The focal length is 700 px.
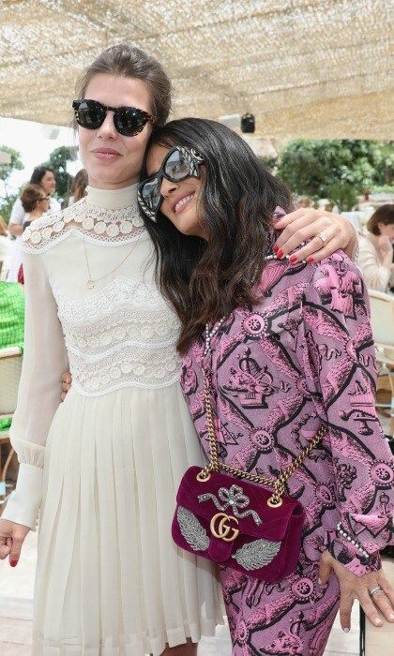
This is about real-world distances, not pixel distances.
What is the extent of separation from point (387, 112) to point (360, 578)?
9572 mm

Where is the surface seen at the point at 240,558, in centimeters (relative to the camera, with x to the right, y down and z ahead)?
(8, 44, 135)

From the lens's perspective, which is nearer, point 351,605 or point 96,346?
point 351,605

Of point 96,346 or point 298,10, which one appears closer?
point 96,346

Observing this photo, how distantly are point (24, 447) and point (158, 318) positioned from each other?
1.45 feet

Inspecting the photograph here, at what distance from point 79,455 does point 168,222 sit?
55 centimetres

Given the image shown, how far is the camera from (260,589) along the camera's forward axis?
137 centimetres

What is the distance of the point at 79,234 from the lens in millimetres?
1581

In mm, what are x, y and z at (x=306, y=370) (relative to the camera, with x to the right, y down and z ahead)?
(198, 77, 1267)

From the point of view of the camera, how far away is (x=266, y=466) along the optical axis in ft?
4.40

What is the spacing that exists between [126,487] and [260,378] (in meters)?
0.43

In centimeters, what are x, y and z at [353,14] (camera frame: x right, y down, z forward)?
(117, -236, 527)

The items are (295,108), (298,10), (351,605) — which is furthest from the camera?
(295,108)

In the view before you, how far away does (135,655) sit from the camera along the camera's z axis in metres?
1.53

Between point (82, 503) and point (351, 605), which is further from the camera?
point (82, 503)

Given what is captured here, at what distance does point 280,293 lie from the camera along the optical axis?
1.30 metres

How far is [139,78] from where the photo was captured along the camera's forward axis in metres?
1.53

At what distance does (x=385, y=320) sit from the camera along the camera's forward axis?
177 inches

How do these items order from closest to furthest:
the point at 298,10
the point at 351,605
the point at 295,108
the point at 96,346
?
the point at 351,605
the point at 96,346
the point at 298,10
the point at 295,108

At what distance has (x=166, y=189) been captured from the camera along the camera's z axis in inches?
55.8

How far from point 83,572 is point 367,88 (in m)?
7.99

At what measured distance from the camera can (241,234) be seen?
1.39 metres

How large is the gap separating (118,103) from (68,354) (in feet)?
1.87
